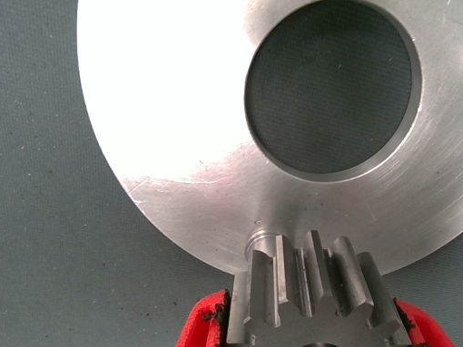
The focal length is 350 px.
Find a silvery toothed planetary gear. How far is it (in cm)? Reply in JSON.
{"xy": [317, 334], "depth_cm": 7.5}
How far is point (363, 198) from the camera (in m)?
0.114
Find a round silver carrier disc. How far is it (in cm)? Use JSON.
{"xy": [165, 63], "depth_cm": 9.0}
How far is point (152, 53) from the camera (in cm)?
8.9
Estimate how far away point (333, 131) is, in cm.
10.9
